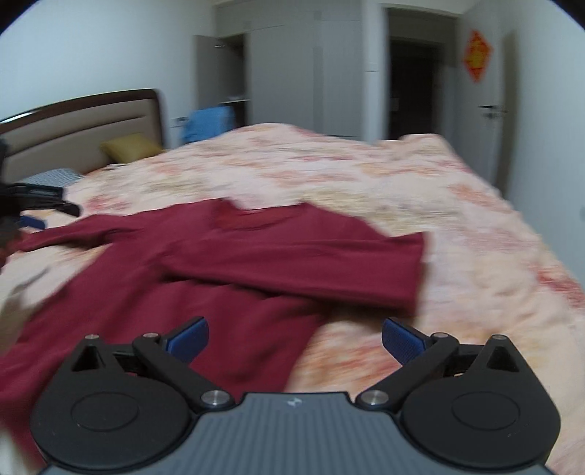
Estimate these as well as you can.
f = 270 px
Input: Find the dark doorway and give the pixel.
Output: (413, 84)
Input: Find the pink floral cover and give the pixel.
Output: (421, 190)
